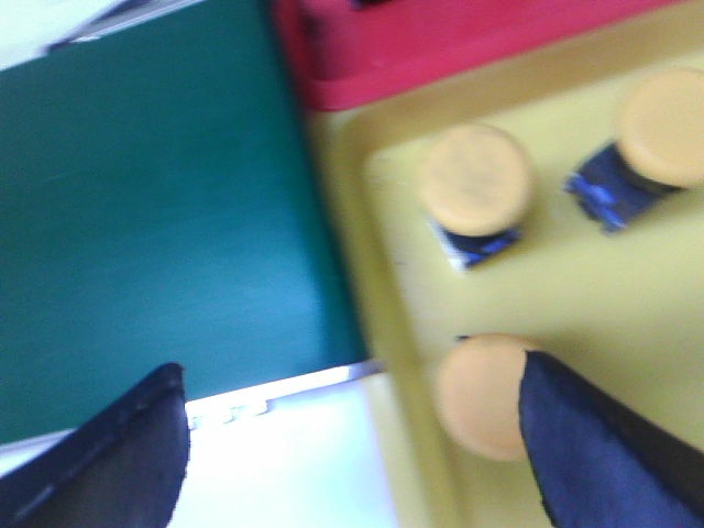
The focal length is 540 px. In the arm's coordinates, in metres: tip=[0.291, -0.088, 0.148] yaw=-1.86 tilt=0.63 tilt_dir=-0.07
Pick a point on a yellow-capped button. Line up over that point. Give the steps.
Yellow-capped button: pixel (480, 374)
Spot straight below the gripper: (404, 394)
Offset right in the image ~ 0.028 m
Offset up in the image ~ 0.006 m
Image right, in the arm's axes = (cos(yaw), sin(yaw)) = (cos(-1.86), sin(-1.86)) = (-0.285, -0.958)
Image up, in the arm's axes = (-sin(yaw), cos(yaw)) = (0.958, -0.285)
Move = offset right * image right + offset up * image up = 0.028 * (-0.285, -0.958) + 0.006 * (0.958, -0.285) = (-0.002, -0.029) m
New position = tip + move = (0.291, -0.088) + (-0.002, -0.029) = (0.289, -0.117) m
Distance to move = sqrt((-0.002)**2 + (-0.029)**2) = 0.029 m
Lined up to begin with (within 0.02 m)? 0.029 >= 0.02, so no
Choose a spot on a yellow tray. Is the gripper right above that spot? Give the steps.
Yellow tray: pixel (612, 303)
Spot straight below the gripper: (404, 394)
Offset right in the image ~ 0.091 m
Offset up in the image ~ 0.038 m
Image right, in the arm's axes = (cos(yaw), sin(yaw)) = (cos(-1.86), sin(-1.86)) = (-0.285, -0.958)
Image up, in the arm's axes = (-sin(yaw), cos(yaw)) = (0.958, -0.285)
Move = offset right * image right + offset up * image up = 0.091 * (-0.285, -0.958) + 0.038 * (0.958, -0.285) = (0.010, -0.098) m
New position = tip + move = (0.291, -0.088) + (0.010, -0.098) = (0.301, -0.186) m
Distance to move = sqrt(0.010**2 + (-0.098)**2) = 0.099 m
Lined up (within 0.02 m)? 0.099 >= 0.02, so no
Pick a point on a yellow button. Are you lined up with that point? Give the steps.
Yellow button: pixel (661, 120)
Spot straight below the gripper: (404, 394)
Offset right in the image ~ 0.090 m
Offset up in the image ~ 0.083 m
Image right, in the arm's axes = (cos(yaw), sin(yaw)) = (cos(-1.86), sin(-1.86)) = (-0.285, -0.958)
Image up, in the arm's axes = (-sin(yaw), cos(yaw)) = (0.958, -0.285)
Move = offset right * image right + offset up * image up = 0.090 * (-0.285, -0.958) + 0.083 * (0.958, -0.285) = (0.054, -0.110) m
New position = tip + move = (0.291, -0.088) + (0.054, -0.110) = (0.345, -0.198) m
Distance to move = sqrt(0.054**2 + (-0.110)**2) = 0.123 m
Lined up (within 0.02 m)? 0.123 >= 0.02, so no
